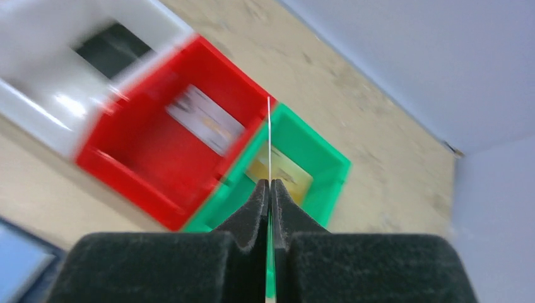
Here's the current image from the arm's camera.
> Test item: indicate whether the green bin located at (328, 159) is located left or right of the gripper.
Right
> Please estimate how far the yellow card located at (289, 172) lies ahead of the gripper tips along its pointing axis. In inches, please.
5.4 inches
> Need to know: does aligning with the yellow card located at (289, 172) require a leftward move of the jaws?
Nope
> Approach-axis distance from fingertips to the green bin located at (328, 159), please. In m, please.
0.133 meters
